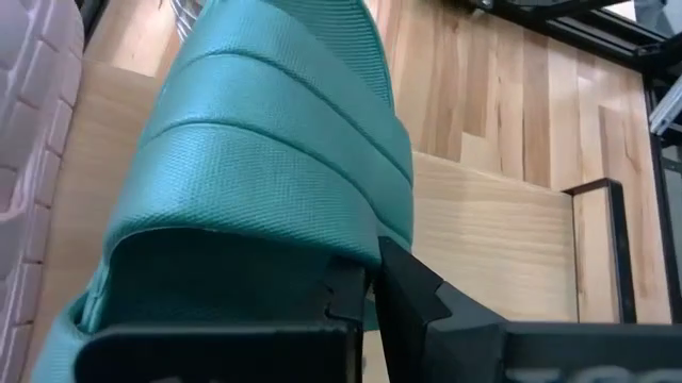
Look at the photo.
Guess how far point x=542, y=109 is from the lens.
47.4 cm

What's the camera's distance to point x=500, y=234?
22.1 cm

Is distance camera to point x=378, y=295 smaller than 5.7 cm? Yes or no?
no

Between point x=451, y=105 and point x=222, y=278, which is nearer the lens?
point x=222, y=278

Estimate depth: point x=280, y=53.
10.0 cm

Give me the depth of point x=506, y=265.
21.7 cm

